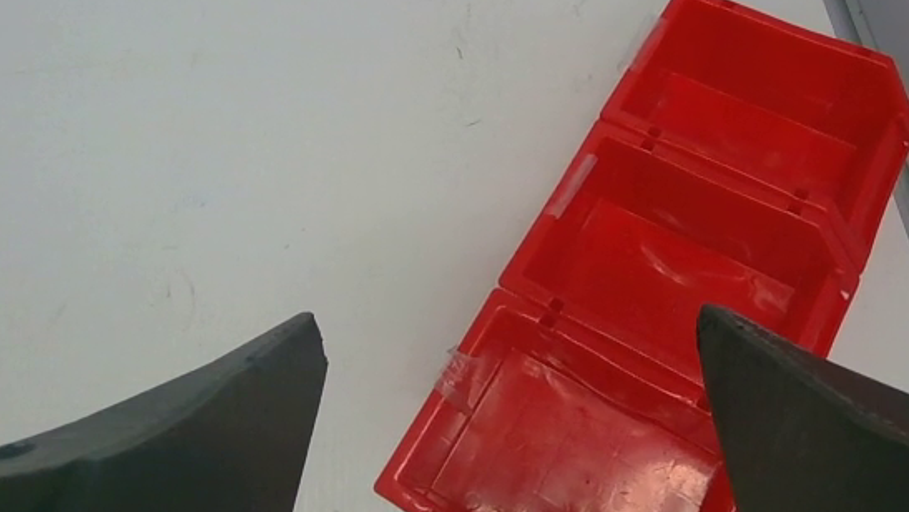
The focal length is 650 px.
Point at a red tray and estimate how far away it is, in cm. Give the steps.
Pixel: (803, 112)
Opposite edges: (652, 33), (895, 175)
Apparent span = √((895 − 652)² + (175 − 33)²) = 281 px
Physical span ≈ 17.7 cm
Depth = focal length × physical span / apparent span = 650 × 17.7 / 281 = 40.9 cm
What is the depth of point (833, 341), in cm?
36.9
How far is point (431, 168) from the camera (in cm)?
47.1
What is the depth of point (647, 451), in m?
0.379
